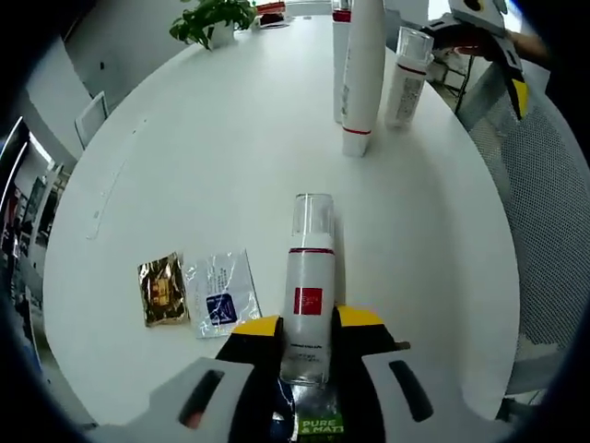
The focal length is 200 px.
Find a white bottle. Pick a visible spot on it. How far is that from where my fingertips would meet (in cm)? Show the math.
Where the fingertips would meet: pixel (295, 296), depth ≈ 12.4 cm
White bottle: pixel (308, 308), depth ≈ 9.5 cm
Ahead = object depth − fingertip depth = 9.5 − 12.4 = -2.9 cm
Right of the fingertips ≈ 0.7 cm
Down from the fingertips ≈ -0.5 cm
Straight-line distance = √(ahead² + right² + down²) = √((-2.9)² + 0.7² + (-0.5)²) = 3.0 cm
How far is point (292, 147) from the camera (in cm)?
19.0
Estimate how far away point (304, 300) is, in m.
0.097
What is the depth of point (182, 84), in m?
0.347
